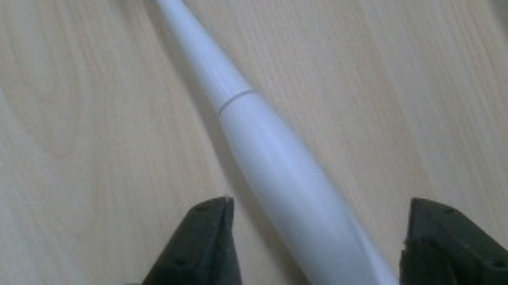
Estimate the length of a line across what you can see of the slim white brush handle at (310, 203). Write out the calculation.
True size ≈ 2.2 cm
Endpoints: (275, 227), (333, 189)
Apparent size = √((333 - 275)² + (227 - 189)²) = 69 px
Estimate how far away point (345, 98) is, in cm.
16.0
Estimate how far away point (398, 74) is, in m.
0.165
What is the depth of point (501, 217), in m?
0.161
